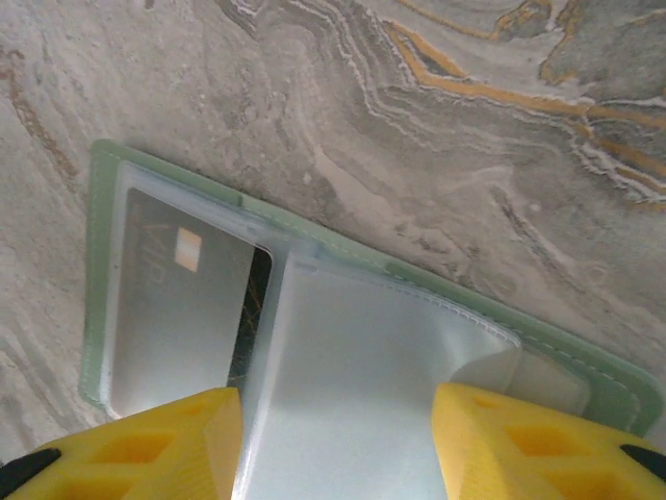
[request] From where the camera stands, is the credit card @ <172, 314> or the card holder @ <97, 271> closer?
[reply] credit card
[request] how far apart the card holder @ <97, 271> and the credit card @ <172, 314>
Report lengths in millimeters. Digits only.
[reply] 45
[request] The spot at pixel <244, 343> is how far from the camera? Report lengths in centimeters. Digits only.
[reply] 11.9
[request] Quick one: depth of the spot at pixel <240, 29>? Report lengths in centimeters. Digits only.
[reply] 10.5
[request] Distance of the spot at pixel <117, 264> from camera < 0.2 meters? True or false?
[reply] True
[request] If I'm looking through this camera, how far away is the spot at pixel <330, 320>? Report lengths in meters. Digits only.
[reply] 0.106
